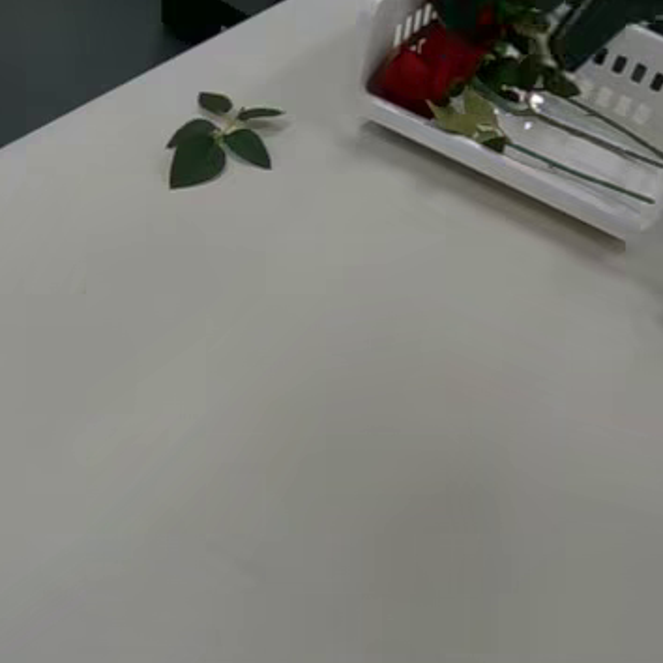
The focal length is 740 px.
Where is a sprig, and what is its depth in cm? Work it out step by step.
Pixel: (199, 148)
Opposite edges: (173, 136), (268, 156)
Span in the image = sqrt((268 - 173)^2 + (156 - 136)^2) = 97 px
Real span ≈ 8.9 cm
Depth = focal length * real span / span in the image = 740 * 8.9 / 97 = 67.9 cm
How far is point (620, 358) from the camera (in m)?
0.643
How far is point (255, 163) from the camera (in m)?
0.694
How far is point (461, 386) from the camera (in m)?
0.579
